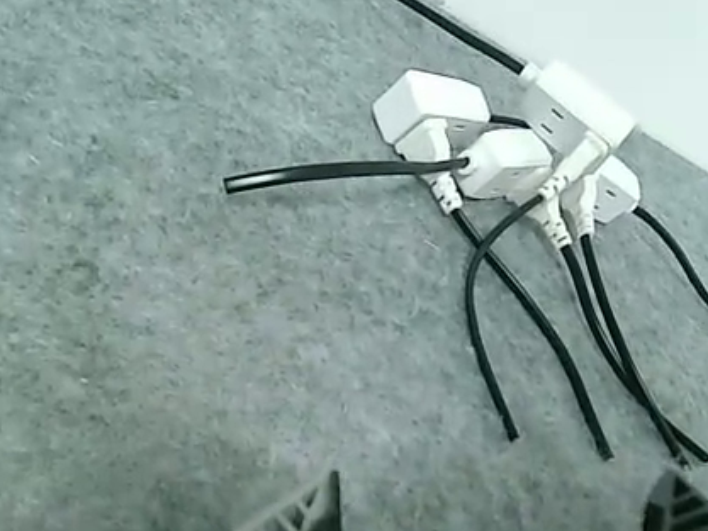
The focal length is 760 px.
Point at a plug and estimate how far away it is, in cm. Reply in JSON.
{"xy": [421, 97], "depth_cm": 32.8}
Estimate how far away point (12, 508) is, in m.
0.18
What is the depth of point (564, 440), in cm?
31.5
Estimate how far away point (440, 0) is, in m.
0.45
